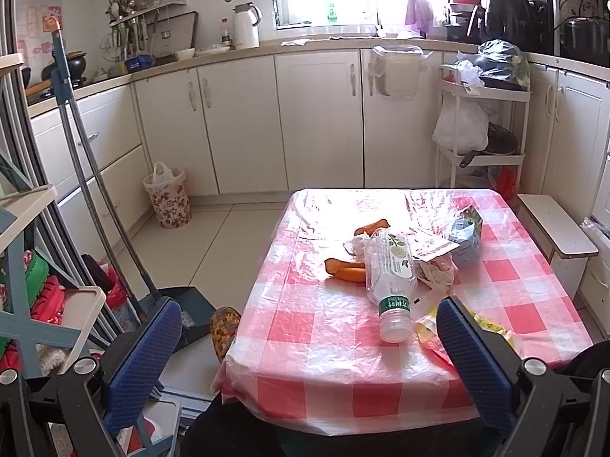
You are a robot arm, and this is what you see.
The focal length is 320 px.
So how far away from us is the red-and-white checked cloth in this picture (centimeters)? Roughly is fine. approximately 34 cm
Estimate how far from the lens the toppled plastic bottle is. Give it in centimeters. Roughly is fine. approximately 39 cm
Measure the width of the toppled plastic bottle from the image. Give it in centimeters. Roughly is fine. approximately 6 cm
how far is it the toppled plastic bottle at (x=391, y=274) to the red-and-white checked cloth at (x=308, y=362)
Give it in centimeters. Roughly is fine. approximately 15 cm
